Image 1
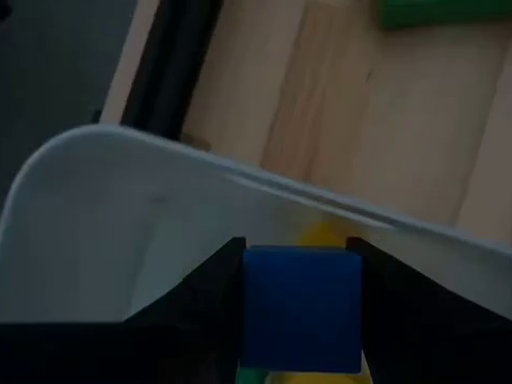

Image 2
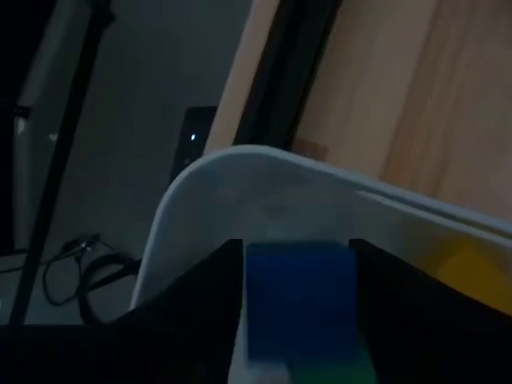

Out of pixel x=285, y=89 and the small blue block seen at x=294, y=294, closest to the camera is the small blue block seen at x=294, y=294.
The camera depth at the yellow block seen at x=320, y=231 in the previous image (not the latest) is 14.6 cm.
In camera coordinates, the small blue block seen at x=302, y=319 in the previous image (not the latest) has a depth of 8.2 cm.
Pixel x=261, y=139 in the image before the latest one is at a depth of 15.9 cm.
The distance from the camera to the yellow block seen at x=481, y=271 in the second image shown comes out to 10.0 cm.
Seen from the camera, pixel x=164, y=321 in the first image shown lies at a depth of 5.9 cm.
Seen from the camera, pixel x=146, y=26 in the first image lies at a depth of 16.1 cm.
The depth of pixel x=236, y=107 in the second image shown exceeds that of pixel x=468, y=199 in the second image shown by 2.8 cm.
